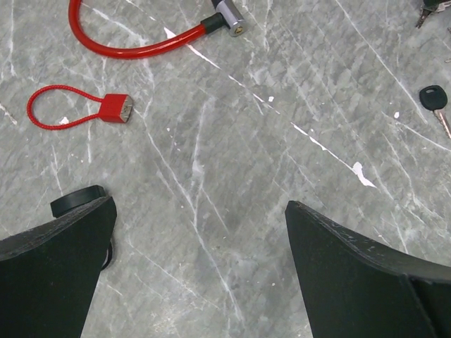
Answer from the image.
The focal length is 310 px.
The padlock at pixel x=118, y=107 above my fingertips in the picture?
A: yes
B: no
A
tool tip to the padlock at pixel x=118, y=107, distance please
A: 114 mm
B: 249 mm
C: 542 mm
B
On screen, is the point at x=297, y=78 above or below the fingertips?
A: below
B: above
B
